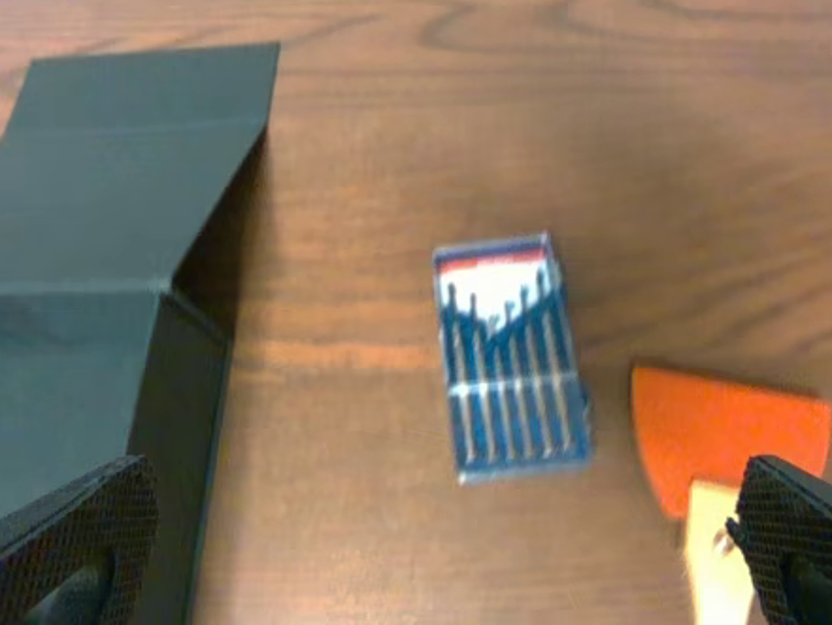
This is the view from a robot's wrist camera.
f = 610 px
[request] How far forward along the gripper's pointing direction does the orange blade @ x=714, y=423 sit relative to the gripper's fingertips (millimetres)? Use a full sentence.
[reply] The axial distance from the jaws to the orange blade @ x=714, y=423 is 179 mm.
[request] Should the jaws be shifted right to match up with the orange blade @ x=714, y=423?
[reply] Yes
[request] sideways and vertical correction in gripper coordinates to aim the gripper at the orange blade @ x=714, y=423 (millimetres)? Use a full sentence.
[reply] In the end effector's frame, pointing the fingers straight at the orange blade @ x=714, y=423 calls for a shift of 136 mm to the right and 121 mm down.
